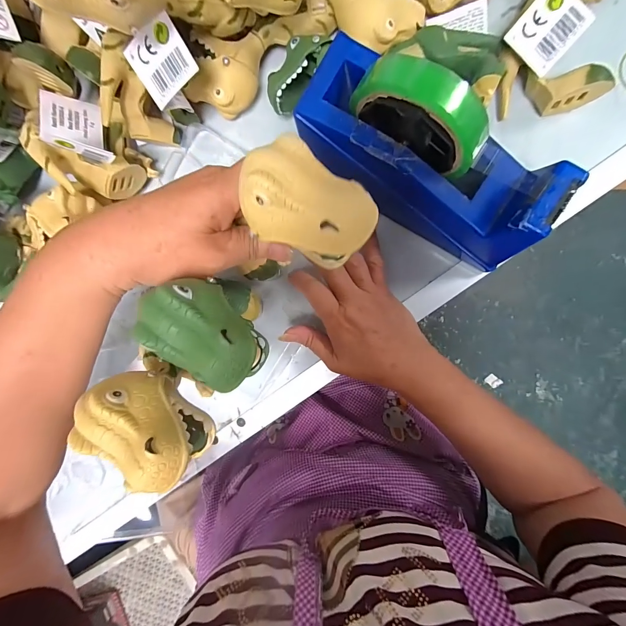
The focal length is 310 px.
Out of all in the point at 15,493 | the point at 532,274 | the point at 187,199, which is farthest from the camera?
the point at 532,274

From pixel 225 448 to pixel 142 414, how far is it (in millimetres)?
210

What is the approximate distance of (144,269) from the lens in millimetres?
169

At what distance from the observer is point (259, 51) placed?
0.293m

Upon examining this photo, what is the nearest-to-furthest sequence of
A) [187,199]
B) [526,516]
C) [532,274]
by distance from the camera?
[187,199]
[526,516]
[532,274]

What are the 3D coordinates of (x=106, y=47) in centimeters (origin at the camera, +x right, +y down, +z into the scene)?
(-16.8, -21.6, 25.2)

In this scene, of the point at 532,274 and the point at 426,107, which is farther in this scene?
the point at 532,274

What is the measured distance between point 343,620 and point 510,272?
980 millimetres

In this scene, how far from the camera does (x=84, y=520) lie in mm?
383

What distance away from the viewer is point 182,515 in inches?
17.74

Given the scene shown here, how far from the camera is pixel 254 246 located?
7.78 inches

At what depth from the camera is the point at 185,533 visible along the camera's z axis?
17.28 inches

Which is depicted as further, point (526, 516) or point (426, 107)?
point (526, 516)

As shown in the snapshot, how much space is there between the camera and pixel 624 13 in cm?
28.4

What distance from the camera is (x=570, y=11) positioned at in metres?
0.247

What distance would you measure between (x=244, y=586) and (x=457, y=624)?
0.134 m

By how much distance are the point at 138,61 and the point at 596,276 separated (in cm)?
118.8

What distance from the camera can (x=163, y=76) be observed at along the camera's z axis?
0.246 m

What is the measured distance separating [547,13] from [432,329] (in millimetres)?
772

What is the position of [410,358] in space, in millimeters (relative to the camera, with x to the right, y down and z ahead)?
(87, 41, 277)

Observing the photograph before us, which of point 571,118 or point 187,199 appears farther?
point 571,118

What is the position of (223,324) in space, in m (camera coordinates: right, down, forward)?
(-0.044, 0.006, 0.152)

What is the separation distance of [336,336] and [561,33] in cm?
30.3
